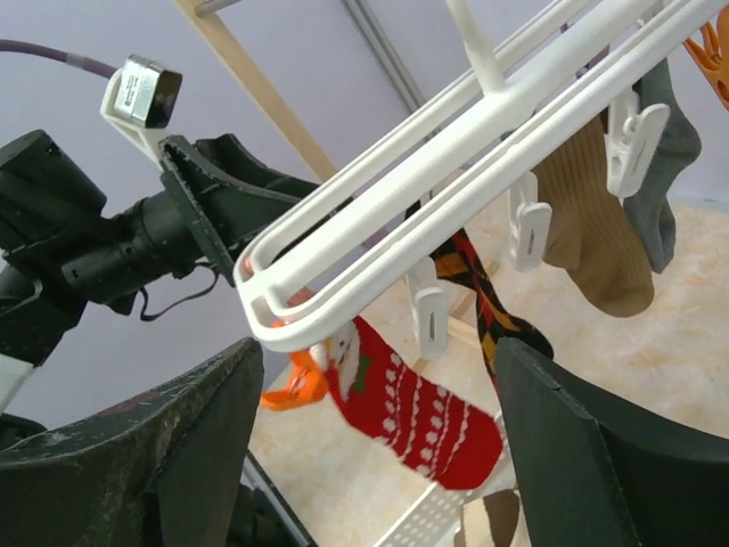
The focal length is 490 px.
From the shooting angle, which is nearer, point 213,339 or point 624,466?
point 624,466

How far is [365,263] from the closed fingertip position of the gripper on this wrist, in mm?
67

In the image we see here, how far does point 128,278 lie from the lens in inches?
14.62

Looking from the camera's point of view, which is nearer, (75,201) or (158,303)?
(75,201)

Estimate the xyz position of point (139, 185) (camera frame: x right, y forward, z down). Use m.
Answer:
(-0.351, 0.790, -0.138)

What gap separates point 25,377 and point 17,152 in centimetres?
19.4

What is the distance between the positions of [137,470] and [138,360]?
86.7 cm

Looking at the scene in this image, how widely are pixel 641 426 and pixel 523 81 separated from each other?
0.20 metres

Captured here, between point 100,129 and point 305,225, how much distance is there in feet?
1.97

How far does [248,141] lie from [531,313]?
0.55 m

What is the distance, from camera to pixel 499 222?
88.7 centimetres

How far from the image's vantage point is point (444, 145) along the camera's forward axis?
0.765 ft

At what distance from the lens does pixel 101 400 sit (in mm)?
843

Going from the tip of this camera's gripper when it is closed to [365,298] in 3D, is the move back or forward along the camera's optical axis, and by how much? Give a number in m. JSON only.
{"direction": "forward", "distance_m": 0.060}

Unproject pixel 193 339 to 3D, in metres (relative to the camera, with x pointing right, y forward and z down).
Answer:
(-0.308, 0.906, 0.118)

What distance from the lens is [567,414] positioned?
89 mm

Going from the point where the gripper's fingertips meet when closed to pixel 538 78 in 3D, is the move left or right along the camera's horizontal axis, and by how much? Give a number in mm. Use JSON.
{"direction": "right", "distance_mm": 77}

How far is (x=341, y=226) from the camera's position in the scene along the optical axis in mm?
237

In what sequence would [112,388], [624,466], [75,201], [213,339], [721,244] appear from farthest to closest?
[213,339], [112,388], [721,244], [75,201], [624,466]

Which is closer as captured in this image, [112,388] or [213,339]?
[112,388]

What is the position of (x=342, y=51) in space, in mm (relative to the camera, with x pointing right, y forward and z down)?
(-40, 915, -409)

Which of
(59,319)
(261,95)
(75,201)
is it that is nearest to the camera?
(75,201)

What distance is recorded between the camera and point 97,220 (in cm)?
35.6

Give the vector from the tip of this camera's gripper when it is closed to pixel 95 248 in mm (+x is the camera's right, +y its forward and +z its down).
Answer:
(-199, 216, -39)

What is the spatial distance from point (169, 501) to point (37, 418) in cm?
87.5

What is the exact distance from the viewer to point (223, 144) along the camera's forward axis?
1.338ft

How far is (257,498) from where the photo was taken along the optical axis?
793 millimetres
